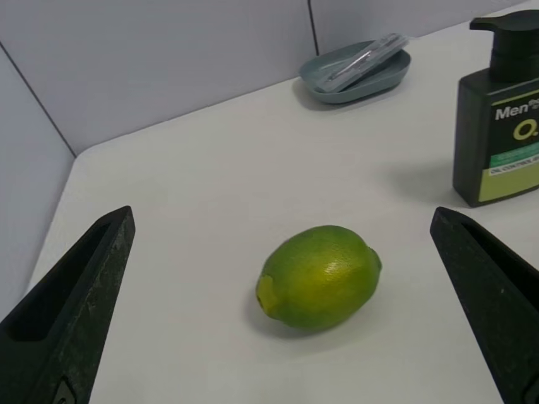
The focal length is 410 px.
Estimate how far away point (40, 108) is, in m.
0.581
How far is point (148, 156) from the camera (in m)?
0.562
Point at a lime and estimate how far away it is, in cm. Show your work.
Pixel: (317, 283)
Edge pixels: (277, 319), (359, 237)
Span in the image = √((359 - 277)² + (319 - 237)²) = 116 px
Actual span ≈ 7.6 cm
Distance from the camera = focal length · actual span / span in the image = 410 · 7.6 / 116 = 26.9 cm
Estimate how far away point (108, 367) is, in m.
0.321
